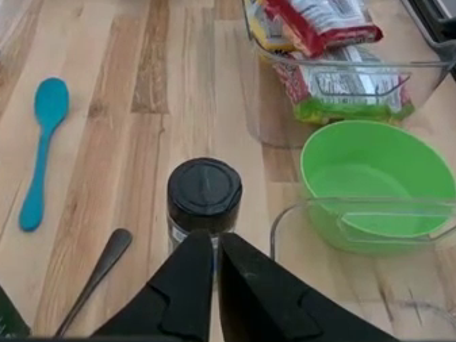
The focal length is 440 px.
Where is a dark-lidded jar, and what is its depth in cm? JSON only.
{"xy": [203, 189], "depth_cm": 25.5}
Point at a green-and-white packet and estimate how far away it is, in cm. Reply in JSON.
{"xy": [352, 79], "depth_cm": 38.9}
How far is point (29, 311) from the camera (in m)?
0.317
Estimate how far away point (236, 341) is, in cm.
8.4
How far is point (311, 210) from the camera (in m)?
0.347
